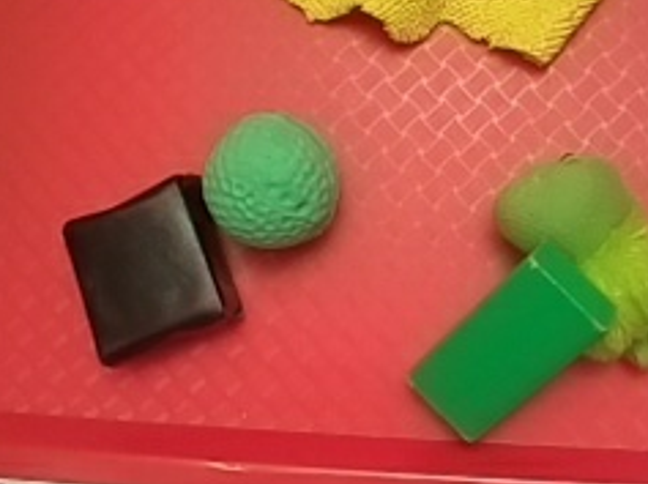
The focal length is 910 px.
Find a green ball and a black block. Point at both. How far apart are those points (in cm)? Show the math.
Green ball: at (277, 176), depth ≈ 27.9 cm
Black block: at (151, 269), depth ≈ 28.9 cm
Offset in the image plane ≈ 5.1 cm
Depth offset = 28.9 - 27.9 = 1.0 cm
Straight-line distance = sqrt(offset in the image plane^2 + depth offset^2) = sqrt(5.1^2 + 1.0^2) = 5.2 cm
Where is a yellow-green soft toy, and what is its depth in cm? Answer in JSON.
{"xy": [567, 209], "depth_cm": 27.9}
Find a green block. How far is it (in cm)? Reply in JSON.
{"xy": [509, 343], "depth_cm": 27.6}
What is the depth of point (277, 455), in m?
0.289
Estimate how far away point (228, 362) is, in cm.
30.1
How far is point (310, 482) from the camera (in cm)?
28.3
